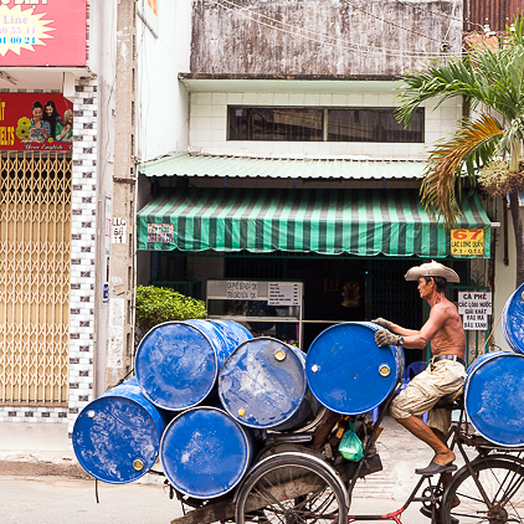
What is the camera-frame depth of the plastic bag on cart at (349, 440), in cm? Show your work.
Edge pixels: (349, 419), (356, 461)
Actual size across the view ≈ 28.1 cm
Size in pixels = √((356 - 349)² + (461 - 419)²) = 43 px
Focal length ≈ 740 px
Distance = focal length × actual size / size in pixels = 740 × 28.1 / 43 = 483.6 cm
